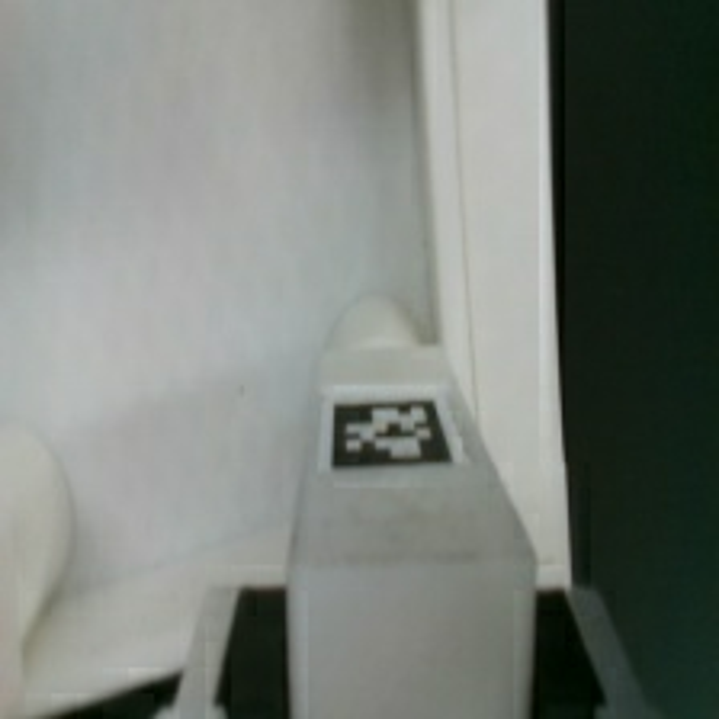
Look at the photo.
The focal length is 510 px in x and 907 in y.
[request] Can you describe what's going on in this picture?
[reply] A grey gripper part with a black-and-white square marker reaches over a smooth, pale surface with a raised white edge along its right side. Another pale, rounded tip pokes in at the lower left, and the far right is a plain, very dark green area. The view is rather blurry, and no loose object is plain to see on the pale surface.
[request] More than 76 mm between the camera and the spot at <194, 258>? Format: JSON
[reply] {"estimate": true}
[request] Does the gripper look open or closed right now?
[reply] It looks open, with a wide gap between the pale rounded tip on the left and the finger on the right.
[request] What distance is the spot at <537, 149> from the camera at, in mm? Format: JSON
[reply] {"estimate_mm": 118}
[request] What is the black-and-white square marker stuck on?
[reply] the grey gripper finger
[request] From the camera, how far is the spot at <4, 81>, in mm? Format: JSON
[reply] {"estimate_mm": 140}
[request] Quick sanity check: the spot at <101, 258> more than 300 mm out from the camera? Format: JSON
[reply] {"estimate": false}
